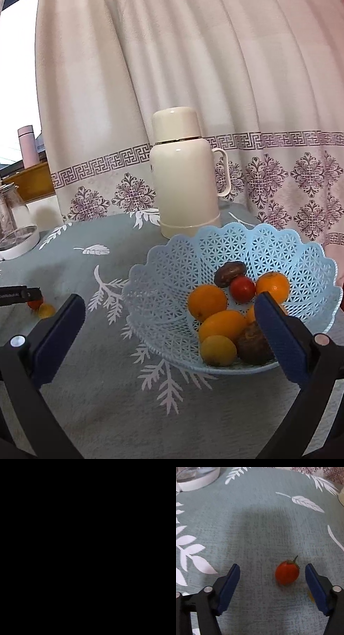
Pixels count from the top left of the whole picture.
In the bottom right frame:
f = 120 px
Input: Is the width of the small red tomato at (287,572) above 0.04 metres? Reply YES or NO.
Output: NO
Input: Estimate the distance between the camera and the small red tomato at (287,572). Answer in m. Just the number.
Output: 0.118
